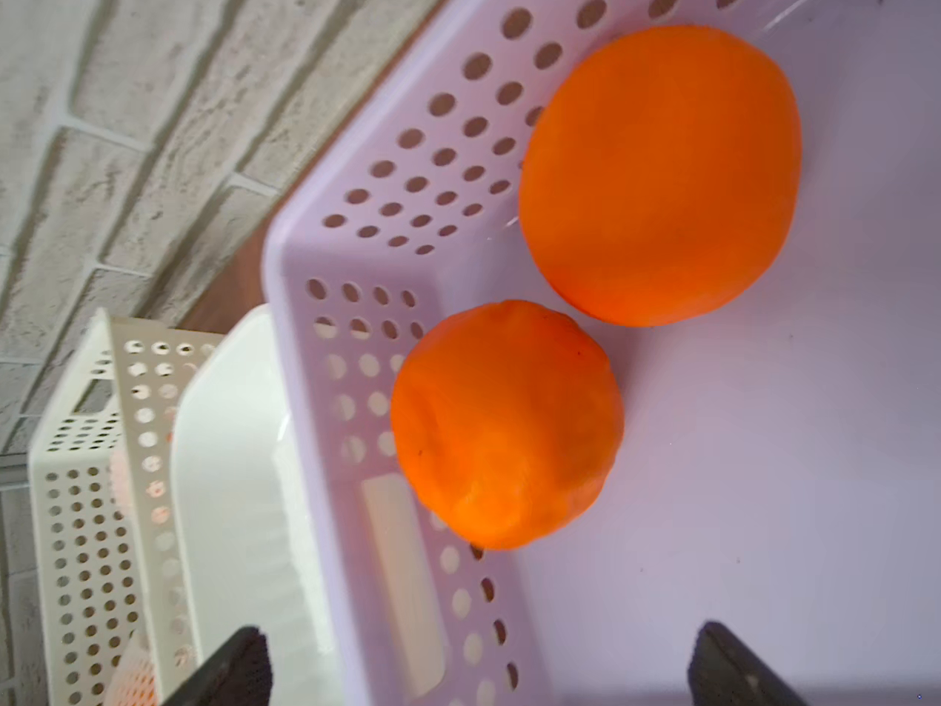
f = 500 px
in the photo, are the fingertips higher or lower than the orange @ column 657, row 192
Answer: In the photo, the fingertips appear lower than the orange @ column 657, row 192.
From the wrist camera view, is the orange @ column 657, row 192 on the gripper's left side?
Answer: no
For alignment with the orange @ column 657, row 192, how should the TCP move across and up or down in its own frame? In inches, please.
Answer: It's 1.7 in to the right and 2.8 in up in the gripper's frame.
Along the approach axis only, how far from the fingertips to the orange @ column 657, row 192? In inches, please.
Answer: 2.6 in along the approach axis.
